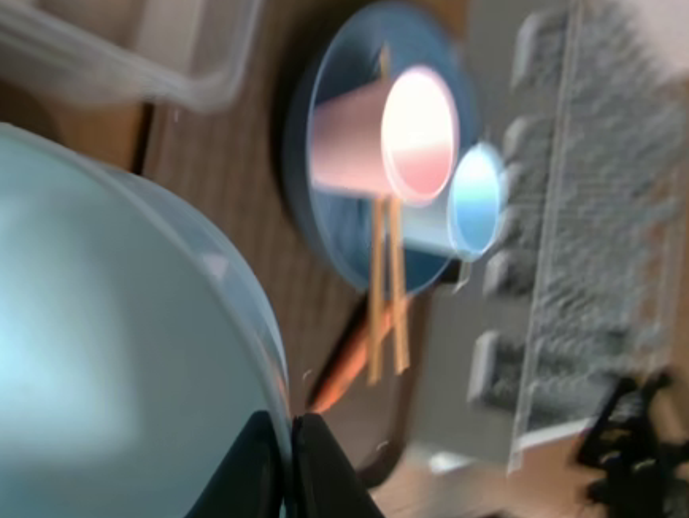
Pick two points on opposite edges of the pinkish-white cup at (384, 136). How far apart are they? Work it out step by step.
Physical span: about 6.7 cm
Opposite edges: (384, 80), (384, 196)
Span in the image = 196 - 80 = 116 px
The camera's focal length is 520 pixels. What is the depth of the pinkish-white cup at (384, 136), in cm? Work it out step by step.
Distance from the camera = focal length * physical span / span in the image = 520 * 6.7 / 116 = 30.0 cm
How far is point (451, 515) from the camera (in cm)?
55.8
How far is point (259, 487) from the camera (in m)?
0.07
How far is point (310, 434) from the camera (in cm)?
8.3
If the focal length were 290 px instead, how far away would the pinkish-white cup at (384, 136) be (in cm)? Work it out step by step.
Distance from the camera = focal length * physical span / span in the image = 290 * 6.7 / 116 = 16.8 cm
